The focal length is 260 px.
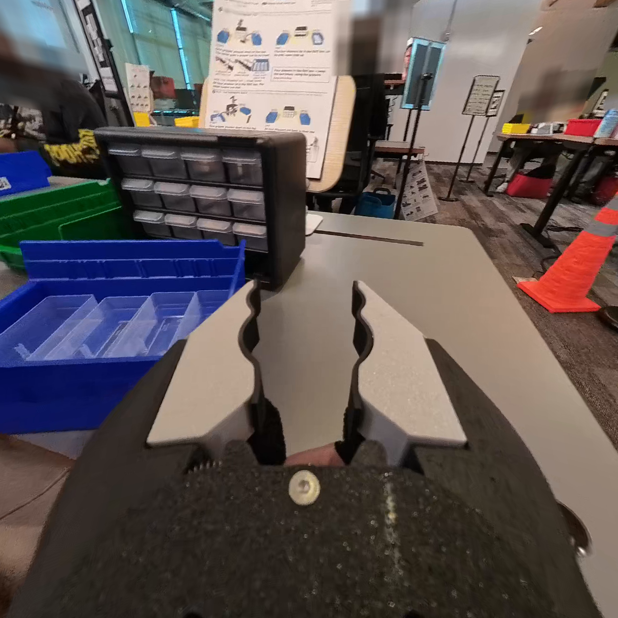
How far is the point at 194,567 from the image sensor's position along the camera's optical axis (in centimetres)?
4.0

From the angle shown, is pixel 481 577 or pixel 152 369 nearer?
pixel 481 577

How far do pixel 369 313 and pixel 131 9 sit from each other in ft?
25.284

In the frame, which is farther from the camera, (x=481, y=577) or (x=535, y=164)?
(x=535, y=164)

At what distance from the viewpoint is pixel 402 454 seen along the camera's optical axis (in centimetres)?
6.4

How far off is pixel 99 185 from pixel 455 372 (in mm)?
803

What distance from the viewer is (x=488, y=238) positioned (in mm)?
2370

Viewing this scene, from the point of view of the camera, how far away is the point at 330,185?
541 millimetres

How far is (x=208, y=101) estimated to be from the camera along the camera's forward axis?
0.578 metres

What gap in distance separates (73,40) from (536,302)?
291.04 inches

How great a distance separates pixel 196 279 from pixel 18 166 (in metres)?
0.926

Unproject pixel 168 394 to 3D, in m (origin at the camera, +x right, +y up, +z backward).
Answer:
(-0.039, -0.024, -0.072)

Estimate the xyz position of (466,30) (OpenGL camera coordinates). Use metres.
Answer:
(2.637, 4.647, -4.330)

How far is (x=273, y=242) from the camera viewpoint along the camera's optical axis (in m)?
0.380

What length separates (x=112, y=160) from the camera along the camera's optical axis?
1.239ft

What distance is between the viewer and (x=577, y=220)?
284.1 cm

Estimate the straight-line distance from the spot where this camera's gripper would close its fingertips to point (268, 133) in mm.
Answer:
317

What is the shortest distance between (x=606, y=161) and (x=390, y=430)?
510.0 cm

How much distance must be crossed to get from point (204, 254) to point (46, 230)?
1.409 feet

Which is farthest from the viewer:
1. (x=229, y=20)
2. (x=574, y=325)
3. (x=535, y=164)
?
(x=535, y=164)

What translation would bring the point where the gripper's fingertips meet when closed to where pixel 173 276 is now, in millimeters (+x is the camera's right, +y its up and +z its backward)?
(-188, 29, -208)

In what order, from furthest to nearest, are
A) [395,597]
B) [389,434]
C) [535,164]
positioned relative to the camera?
[535,164], [389,434], [395,597]

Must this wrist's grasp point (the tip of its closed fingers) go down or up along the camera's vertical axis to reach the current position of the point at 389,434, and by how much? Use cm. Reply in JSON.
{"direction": "down", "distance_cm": 4.7}

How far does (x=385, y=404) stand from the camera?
0.228ft

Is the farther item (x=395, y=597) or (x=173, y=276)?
(x=173, y=276)

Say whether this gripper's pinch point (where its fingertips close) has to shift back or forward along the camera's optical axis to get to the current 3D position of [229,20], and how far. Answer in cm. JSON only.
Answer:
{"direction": "forward", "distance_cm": 39.5}

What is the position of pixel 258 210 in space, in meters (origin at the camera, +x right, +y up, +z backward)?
(-0.072, 0.140, -0.370)
